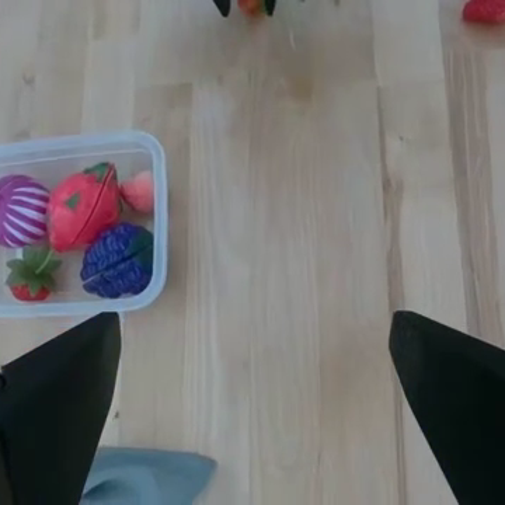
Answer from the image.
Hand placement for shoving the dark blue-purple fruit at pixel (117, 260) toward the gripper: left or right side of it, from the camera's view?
left
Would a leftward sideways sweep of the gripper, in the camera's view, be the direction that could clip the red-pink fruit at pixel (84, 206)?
yes
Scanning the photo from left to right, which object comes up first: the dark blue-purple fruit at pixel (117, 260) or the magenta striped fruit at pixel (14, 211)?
the magenta striped fruit
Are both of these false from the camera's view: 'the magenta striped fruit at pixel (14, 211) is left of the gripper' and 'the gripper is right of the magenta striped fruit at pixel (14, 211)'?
no
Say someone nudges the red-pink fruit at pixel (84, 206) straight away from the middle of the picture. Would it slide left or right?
left
